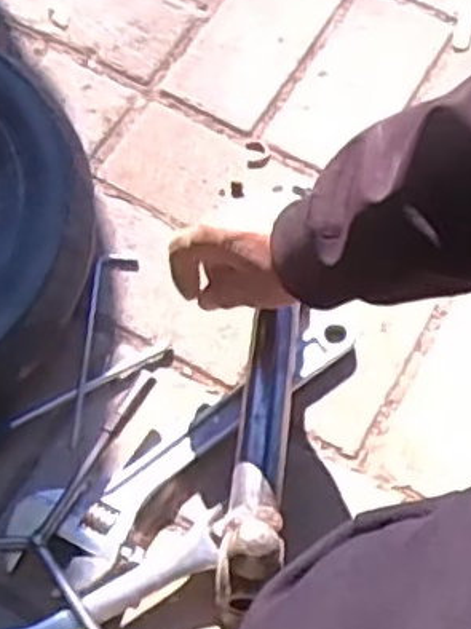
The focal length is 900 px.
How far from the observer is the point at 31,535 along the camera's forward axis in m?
0.584

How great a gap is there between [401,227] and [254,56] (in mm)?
394

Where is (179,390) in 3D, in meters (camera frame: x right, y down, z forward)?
(-0.041, 0.056, 0.660)

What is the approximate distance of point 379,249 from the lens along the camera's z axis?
460 mm

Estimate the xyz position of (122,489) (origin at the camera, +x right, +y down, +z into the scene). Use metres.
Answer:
(-0.078, 0.121, 0.616)

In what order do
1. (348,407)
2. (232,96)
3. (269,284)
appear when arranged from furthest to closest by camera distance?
(232,96) → (348,407) → (269,284)

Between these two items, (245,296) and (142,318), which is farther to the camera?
(142,318)

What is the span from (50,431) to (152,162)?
23.6 centimetres

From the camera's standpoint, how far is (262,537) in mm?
510

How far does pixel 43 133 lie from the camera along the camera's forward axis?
66.9cm

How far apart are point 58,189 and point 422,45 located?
35.5 cm

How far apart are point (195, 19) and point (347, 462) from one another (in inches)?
16.21

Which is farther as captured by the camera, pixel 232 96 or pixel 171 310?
pixel 232 96

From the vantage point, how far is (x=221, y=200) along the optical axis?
726mm

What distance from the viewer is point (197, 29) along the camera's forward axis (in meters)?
0.796

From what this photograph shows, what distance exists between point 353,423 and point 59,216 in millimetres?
260

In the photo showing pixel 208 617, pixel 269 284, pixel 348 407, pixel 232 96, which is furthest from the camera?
pixel 232 96

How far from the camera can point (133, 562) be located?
0.595 m

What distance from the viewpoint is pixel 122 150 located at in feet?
2.437

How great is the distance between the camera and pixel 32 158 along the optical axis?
661 millimetres

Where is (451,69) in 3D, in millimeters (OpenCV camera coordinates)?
(184, -209, 784)

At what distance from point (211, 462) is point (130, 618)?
0.119 meters
